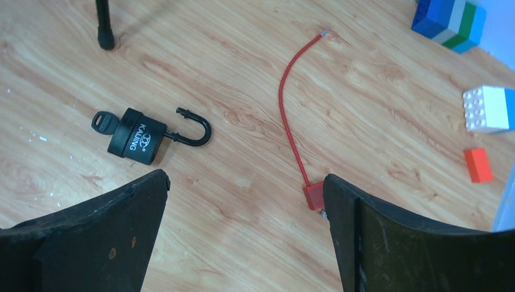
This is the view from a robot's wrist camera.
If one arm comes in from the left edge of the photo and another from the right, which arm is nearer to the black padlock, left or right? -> left
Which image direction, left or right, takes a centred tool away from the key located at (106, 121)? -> right
